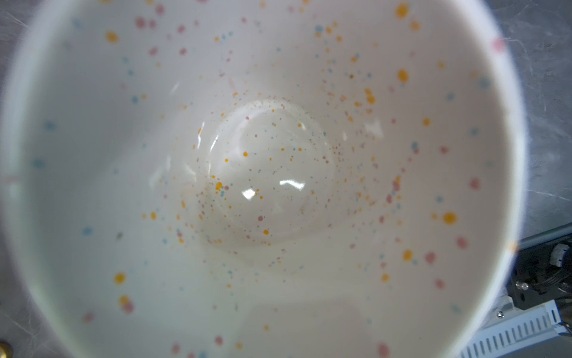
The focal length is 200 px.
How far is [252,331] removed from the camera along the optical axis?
7.3 cm

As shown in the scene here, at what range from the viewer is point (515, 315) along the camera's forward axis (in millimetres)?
287

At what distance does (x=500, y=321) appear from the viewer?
0.937 feet

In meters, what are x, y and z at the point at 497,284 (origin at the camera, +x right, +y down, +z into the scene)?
(0.061, 0.028, 0.056)

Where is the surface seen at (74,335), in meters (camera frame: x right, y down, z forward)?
(-0.051, 0.037, 0.050)

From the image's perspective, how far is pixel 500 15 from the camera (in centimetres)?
33.4

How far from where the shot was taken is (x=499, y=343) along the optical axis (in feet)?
0.928

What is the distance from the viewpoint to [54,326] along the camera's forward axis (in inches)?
1.91

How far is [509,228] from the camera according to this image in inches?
2.19

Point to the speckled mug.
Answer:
(278, 186)

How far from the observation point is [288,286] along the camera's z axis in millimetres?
89
